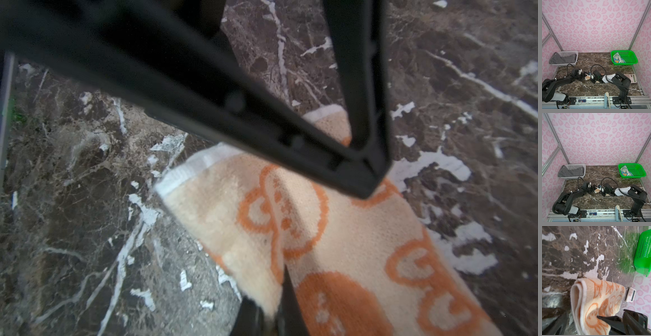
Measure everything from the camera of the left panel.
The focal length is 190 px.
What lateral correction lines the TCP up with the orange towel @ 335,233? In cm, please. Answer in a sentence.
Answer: The side-to-side move that centers the gripper on the orange towel @ 335,233 is 3.8 cm right.
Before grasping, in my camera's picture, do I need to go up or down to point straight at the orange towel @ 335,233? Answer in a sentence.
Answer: The gripper, to aim squarely at the orange towel @ 335,233, must move in the image up.
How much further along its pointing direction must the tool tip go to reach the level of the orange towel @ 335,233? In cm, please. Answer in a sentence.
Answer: Depth-wise, along the approach, the orange towel @ 335,233 lies in front of the fingers by 1.4 cm.
